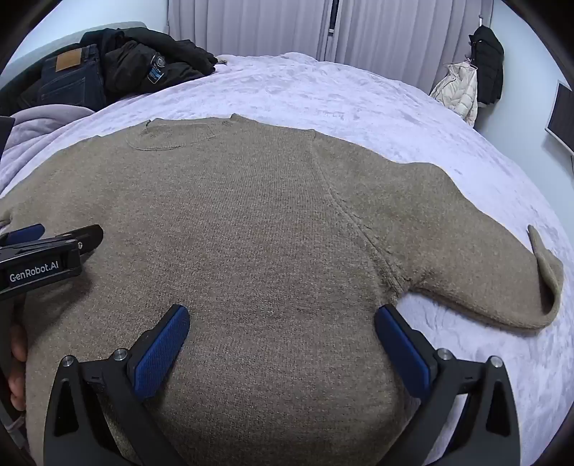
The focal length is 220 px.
- Point (252, 329) is how far from the camera?
- 8.8 centimeters
- From this vantage point, how far off is point (124, 103)?
- 38.2 centimeters
- Distance, the sweater at (233, 222) to point (124, 103)?
- 58.9 centimeters
- Depth reading at the sweater at (233, 222)?
- 13.1 centimeters
- When you look at this picture and think about how far things are from the camera, which would you say is nearer, point (334, 313) or point (139, 103)?
- point (334, 313)
- Which is closer: point (132, 342), point (159, 96)?
- point (132, 342)
